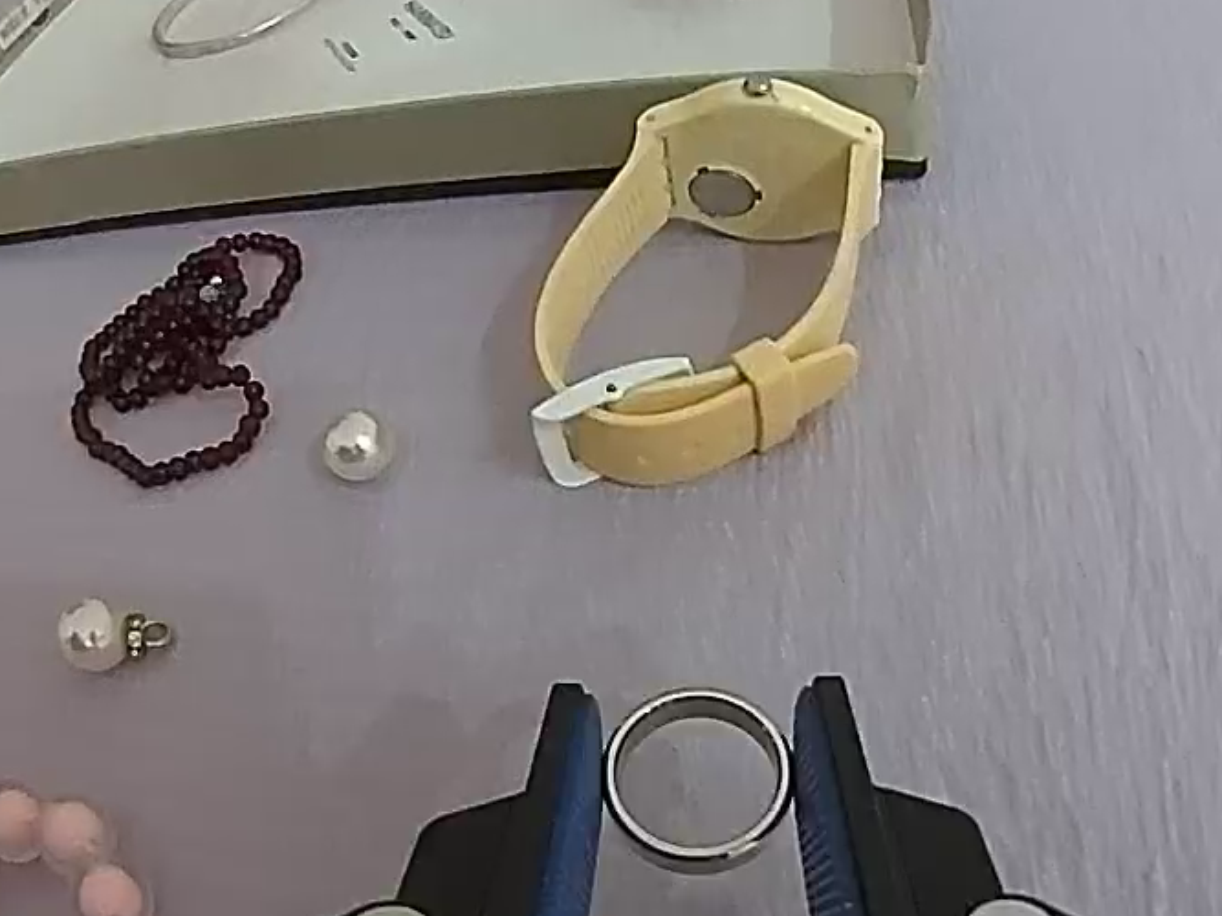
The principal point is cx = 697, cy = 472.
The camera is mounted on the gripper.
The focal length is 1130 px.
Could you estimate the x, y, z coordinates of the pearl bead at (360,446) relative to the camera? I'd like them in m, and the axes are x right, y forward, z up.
(-0.060, 0.195, -0.002)
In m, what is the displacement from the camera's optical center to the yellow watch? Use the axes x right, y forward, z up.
(0.009, 0.213, 0.053)
